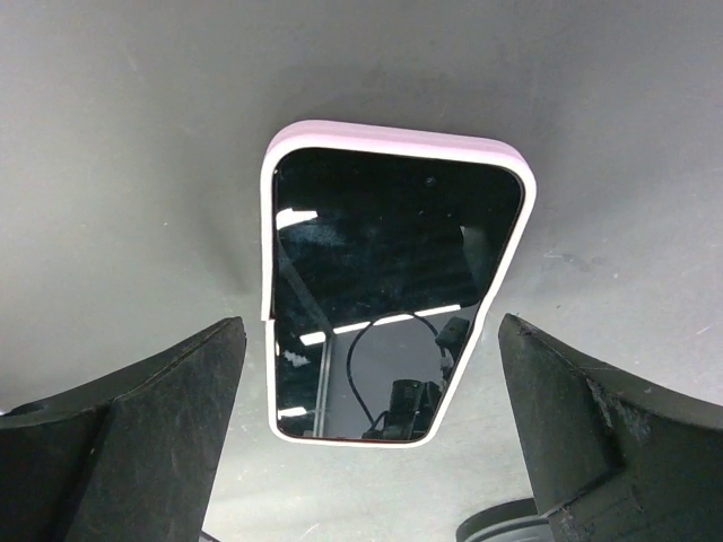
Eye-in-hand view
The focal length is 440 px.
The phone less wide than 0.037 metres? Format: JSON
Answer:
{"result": false}
